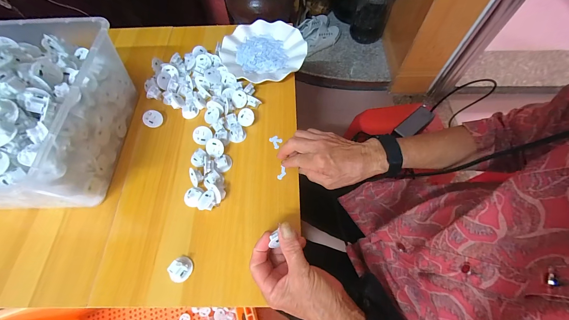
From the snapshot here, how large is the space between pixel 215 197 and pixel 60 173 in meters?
0.197

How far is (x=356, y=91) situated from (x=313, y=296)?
105.2cm

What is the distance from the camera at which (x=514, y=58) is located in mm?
1128

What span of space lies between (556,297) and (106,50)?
0.611 m

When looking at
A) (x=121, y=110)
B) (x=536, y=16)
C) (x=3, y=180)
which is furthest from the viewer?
(x=536, y=16)

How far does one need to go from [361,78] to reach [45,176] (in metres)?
1.098

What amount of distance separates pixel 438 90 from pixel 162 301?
1230 millimetres

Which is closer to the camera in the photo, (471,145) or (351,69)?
(471,145)

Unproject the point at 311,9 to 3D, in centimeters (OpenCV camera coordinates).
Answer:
(14.2, -78.7, 126.6)

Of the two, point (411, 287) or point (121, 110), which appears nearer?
point (411, 287)

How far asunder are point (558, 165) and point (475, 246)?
0.110 metres

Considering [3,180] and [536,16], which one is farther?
[536,16]

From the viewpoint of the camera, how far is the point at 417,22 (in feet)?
3.161

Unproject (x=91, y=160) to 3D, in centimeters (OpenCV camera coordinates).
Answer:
(-29.3, 0.1, 36.6)

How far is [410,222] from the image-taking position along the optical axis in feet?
1.184

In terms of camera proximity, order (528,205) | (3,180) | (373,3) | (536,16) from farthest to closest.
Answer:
(536,16), (373,3), (3,180), (528,205)

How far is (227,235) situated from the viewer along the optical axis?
14.56 inches

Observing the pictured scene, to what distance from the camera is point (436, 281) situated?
0.901 feet

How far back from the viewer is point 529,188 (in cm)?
24.8

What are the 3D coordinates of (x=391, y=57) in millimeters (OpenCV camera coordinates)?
(494, -474, 1118)

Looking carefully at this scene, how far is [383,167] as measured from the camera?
13.57 inches

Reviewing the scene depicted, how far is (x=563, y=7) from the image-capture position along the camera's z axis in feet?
4.223

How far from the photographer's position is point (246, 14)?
103.2cm
